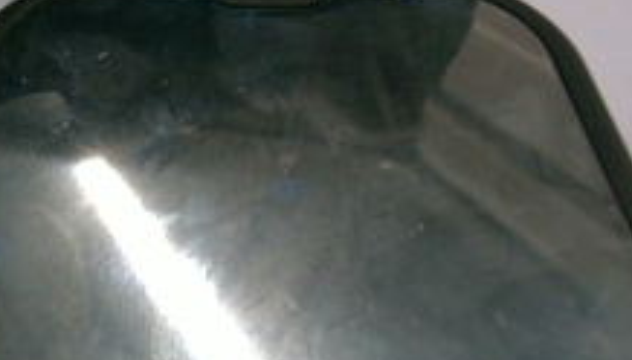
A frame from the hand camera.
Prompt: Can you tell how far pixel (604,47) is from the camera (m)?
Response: 0.209

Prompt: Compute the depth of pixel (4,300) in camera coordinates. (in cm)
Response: 7.7

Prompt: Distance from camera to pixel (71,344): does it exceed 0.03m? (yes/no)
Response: yes

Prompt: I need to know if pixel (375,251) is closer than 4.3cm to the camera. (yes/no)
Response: no

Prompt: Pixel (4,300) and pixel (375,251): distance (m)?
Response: 0.051

